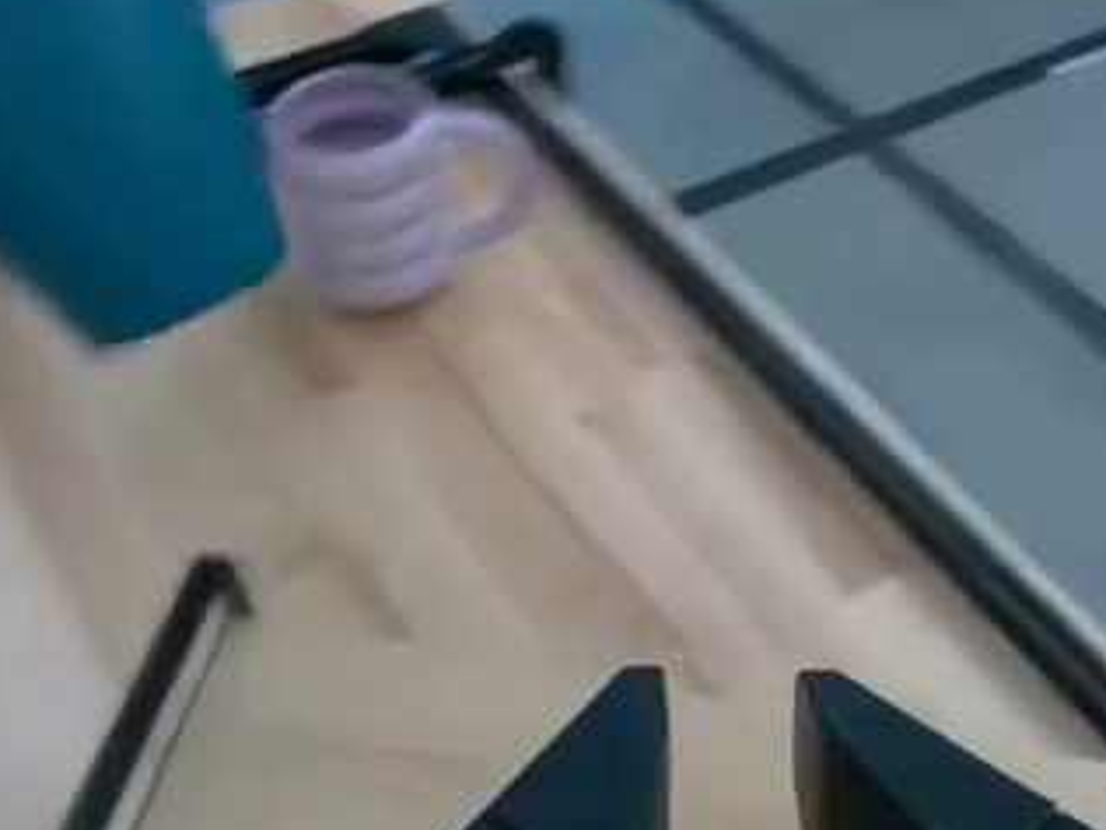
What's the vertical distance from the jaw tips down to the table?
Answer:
354mm
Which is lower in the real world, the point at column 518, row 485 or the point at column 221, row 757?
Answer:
the point at column 518, row 485
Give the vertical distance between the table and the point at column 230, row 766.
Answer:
145mm
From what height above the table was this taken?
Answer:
452mm
